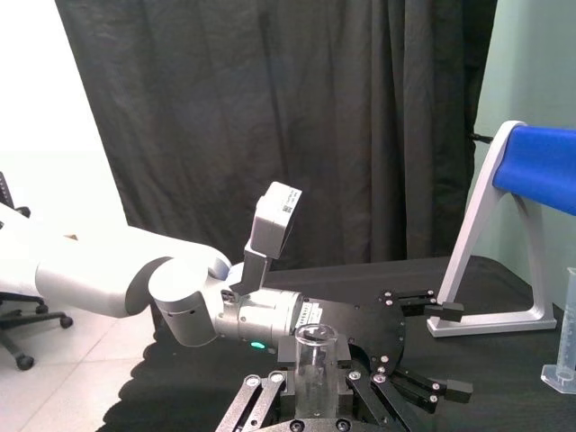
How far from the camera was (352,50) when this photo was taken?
0.978 m

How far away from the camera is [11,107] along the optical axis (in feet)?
6.717

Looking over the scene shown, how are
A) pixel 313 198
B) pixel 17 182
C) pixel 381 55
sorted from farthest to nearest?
pixel 17 182, pixel 313 198, pixel 381 55

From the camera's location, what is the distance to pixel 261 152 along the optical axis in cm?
116.9

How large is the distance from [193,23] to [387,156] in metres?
0.723

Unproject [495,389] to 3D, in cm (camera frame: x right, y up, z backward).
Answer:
(22.3, -18.3, -38.4)

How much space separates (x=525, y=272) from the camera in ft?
3.391

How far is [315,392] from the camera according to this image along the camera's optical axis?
5.55 inches

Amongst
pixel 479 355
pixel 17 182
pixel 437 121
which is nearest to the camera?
pixel 479 355

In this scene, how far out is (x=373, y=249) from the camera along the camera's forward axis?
103.3 centimetres

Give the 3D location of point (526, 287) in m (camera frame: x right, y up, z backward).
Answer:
(0.377, -0.106, -0.564)

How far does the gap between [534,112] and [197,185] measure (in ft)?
3.405

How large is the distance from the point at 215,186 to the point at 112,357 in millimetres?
978

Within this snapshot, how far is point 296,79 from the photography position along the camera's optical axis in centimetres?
107.1

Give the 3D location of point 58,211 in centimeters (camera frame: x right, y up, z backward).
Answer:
(-148.5, 6.8, -224.4)

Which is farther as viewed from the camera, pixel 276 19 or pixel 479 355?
pixel 276 19

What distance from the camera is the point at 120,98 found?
1.219 metres

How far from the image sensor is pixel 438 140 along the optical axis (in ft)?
2.511

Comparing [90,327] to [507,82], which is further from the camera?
[90,327]

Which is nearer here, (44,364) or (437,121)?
(437,121)

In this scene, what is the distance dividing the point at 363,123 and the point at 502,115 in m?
0.433

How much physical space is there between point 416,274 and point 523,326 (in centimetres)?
19.9

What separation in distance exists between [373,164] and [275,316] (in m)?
0.708
